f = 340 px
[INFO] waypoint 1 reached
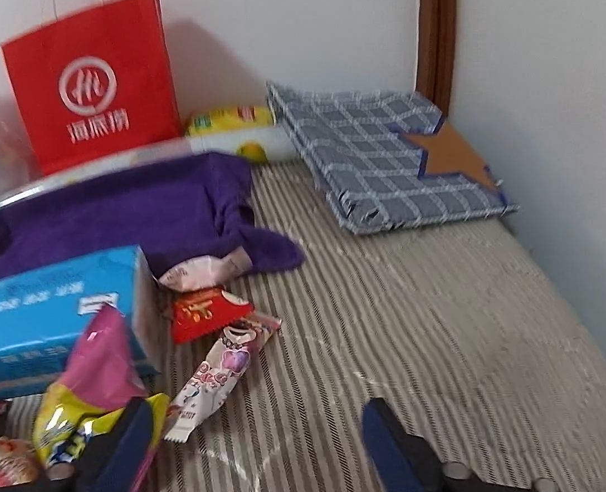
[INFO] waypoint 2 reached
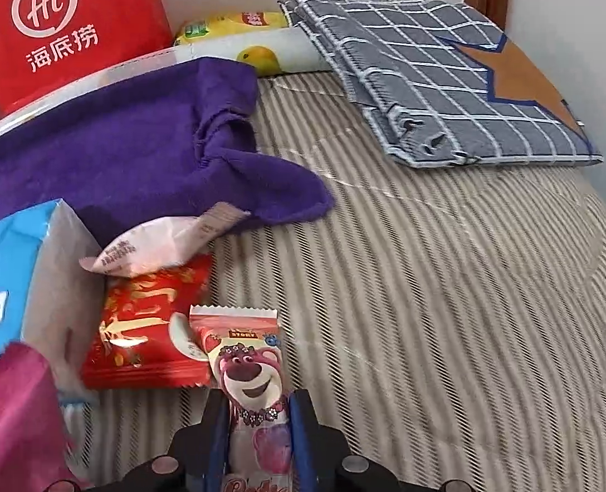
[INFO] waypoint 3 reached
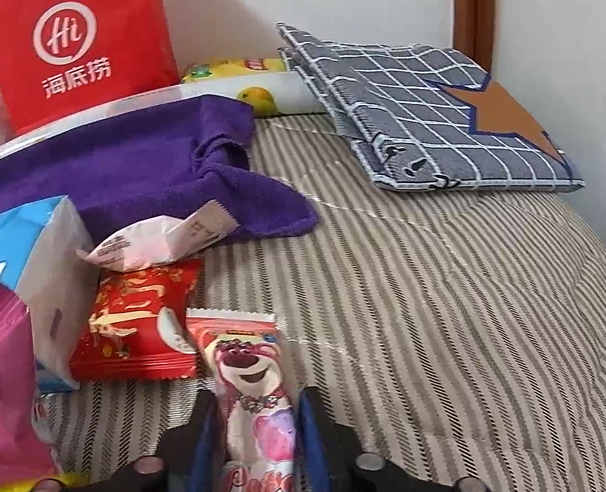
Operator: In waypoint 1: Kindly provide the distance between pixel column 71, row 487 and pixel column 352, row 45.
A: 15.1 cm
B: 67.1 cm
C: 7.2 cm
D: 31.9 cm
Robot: B
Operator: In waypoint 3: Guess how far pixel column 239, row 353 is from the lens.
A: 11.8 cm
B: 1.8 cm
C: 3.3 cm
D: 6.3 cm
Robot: A
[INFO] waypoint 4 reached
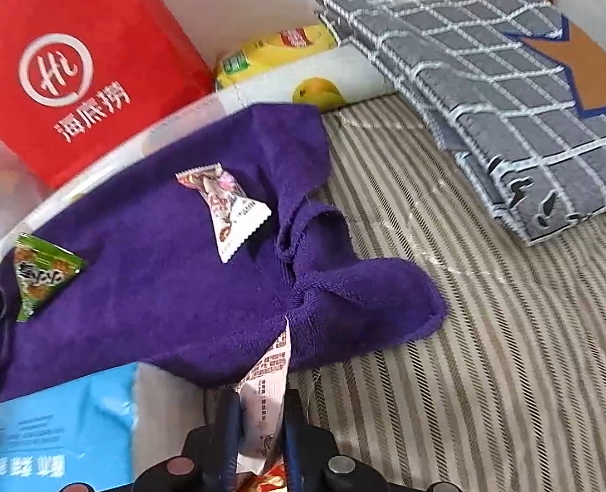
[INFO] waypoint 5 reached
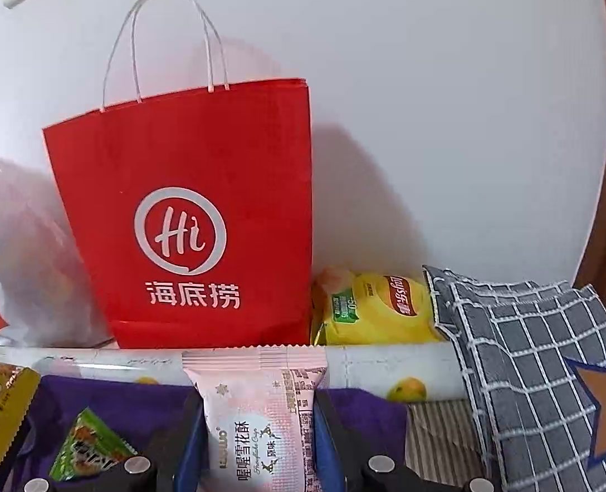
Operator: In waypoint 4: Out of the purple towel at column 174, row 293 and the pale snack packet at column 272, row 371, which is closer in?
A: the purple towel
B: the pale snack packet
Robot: B
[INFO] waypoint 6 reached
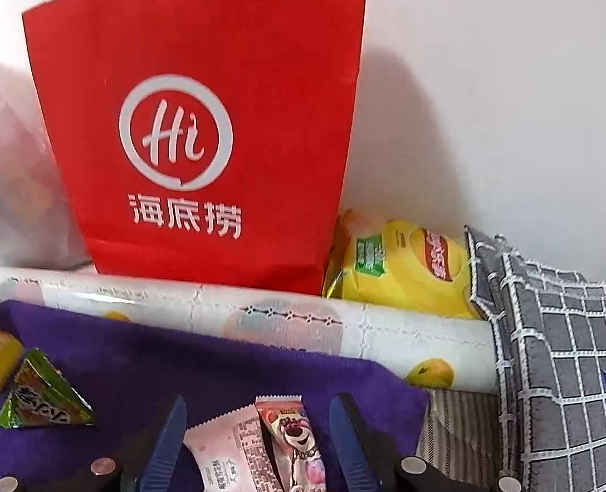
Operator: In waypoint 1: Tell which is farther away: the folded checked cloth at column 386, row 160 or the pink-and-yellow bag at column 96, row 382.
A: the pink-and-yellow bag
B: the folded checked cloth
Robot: B
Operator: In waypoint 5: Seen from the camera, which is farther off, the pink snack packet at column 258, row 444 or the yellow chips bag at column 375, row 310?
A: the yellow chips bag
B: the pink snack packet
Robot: A
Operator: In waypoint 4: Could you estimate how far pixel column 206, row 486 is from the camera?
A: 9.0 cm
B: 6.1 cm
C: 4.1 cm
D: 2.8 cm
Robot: B
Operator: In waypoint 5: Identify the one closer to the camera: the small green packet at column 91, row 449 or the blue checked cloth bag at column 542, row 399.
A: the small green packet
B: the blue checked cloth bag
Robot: A
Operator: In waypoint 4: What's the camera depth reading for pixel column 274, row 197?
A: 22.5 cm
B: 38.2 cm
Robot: A
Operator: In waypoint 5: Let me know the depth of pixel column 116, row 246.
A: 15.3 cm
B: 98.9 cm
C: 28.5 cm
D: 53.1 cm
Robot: C
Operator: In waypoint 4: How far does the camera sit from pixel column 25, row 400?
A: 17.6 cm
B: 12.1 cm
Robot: B
